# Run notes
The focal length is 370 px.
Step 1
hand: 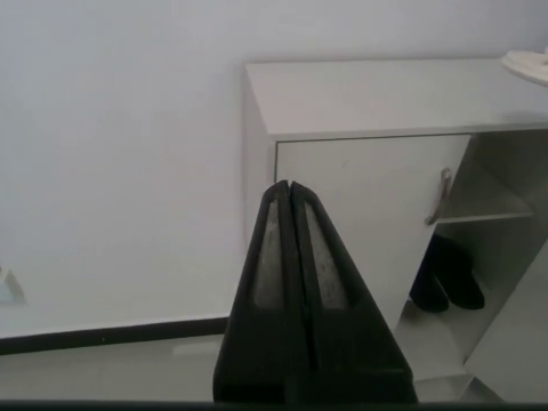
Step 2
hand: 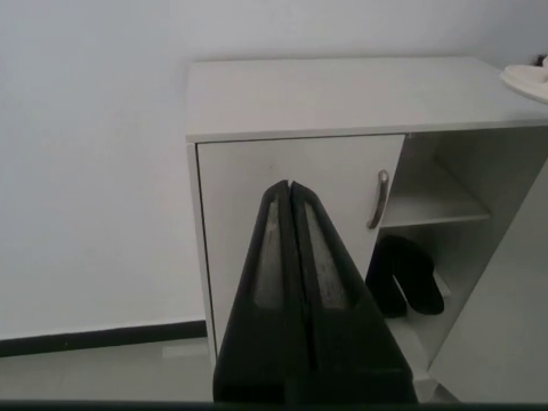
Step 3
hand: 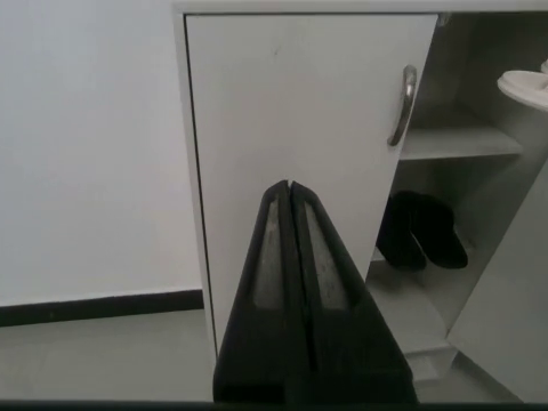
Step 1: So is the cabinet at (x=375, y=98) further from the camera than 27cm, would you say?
yep
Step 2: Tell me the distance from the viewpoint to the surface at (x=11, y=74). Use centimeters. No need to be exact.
53cm
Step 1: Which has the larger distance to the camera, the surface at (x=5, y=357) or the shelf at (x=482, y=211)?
the surface at (x=5, y=357)
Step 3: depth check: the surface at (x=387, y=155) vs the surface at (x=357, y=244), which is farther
the surface at (x=357, y=244)
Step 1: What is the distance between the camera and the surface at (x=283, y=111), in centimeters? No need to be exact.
45cm
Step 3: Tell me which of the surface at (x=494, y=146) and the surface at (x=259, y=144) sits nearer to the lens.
the surface at (x=259, y=144)
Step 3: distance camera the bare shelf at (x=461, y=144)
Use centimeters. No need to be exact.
54cm
